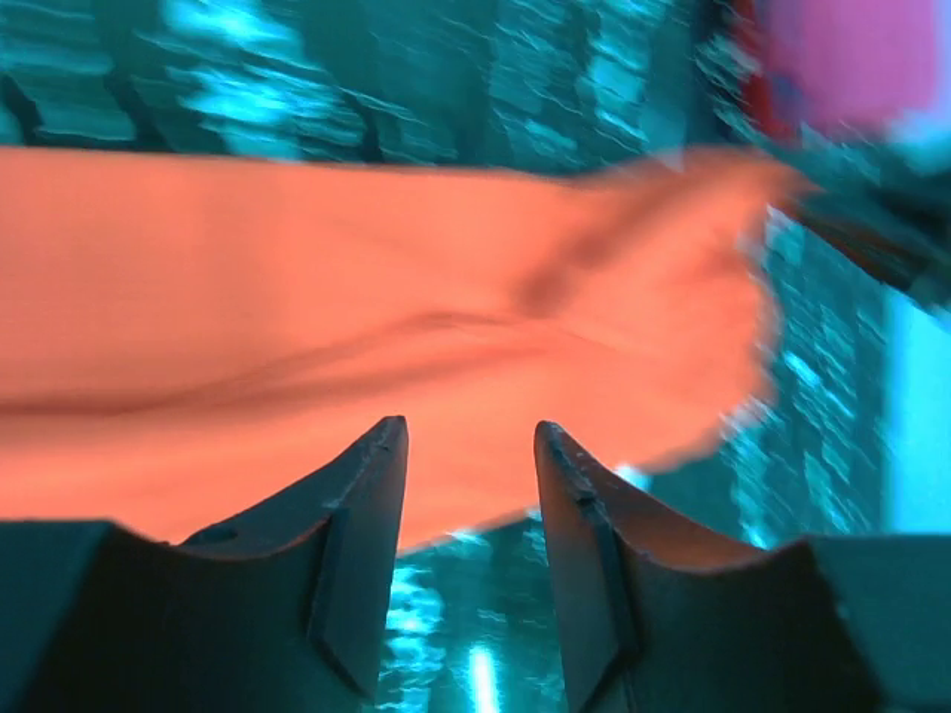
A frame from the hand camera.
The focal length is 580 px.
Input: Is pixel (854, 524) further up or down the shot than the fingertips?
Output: Down
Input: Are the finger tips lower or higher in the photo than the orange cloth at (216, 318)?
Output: Lower
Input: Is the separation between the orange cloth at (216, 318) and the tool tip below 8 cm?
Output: No
